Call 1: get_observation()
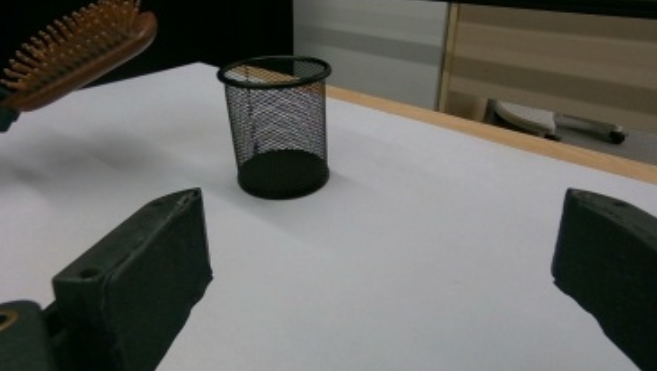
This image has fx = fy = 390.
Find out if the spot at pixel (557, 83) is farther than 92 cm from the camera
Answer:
Yes.
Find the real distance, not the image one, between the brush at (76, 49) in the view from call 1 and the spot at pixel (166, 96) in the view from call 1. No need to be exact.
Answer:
Somewhere around 24 cm.
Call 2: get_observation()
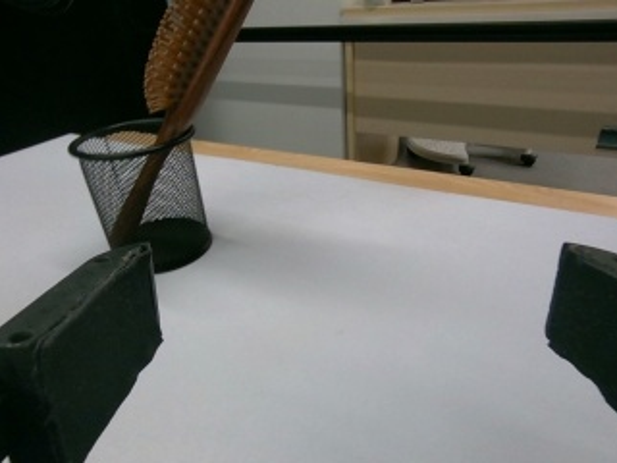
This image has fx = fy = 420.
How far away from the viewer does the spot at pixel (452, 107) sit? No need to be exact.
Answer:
Estimated at 137 cm.
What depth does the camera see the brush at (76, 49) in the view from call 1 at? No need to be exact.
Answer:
It's about 32 cm away.
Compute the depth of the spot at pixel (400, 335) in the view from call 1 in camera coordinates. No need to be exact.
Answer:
Looks like 21 cm.
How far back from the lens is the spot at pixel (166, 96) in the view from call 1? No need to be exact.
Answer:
Somewhere near 56 cm.
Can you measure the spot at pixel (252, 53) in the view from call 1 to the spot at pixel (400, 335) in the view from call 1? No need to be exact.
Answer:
Approximately 152 cm.
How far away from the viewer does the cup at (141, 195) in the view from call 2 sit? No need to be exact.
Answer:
Somewhere near 30 cm.
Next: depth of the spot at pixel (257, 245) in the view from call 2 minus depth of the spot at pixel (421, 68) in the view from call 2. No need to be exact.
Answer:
-99 cm, approximately.
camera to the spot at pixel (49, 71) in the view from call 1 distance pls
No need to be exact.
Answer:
The camera is 32 cm from the spot at pixel (49, 71) in the view from call 1.
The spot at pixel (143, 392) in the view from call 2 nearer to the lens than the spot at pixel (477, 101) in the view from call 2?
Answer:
Yes.
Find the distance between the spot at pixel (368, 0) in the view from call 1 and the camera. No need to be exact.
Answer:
The spot at pixel (368, 0) in the view from call 1 sits about 151 cm away.
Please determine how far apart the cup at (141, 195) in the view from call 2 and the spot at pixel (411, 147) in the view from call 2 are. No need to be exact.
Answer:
186 cm or so.
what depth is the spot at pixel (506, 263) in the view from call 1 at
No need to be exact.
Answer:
Close to 26 cm.
